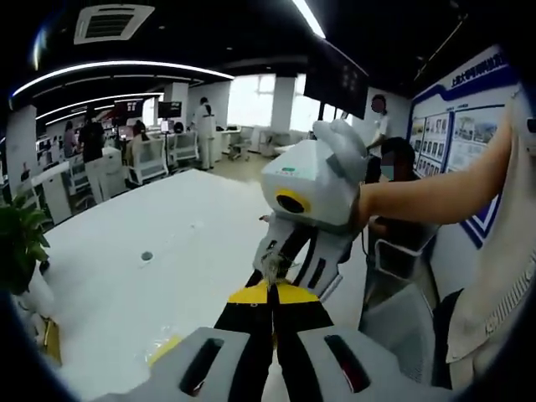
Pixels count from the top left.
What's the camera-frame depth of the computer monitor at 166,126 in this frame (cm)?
300.0
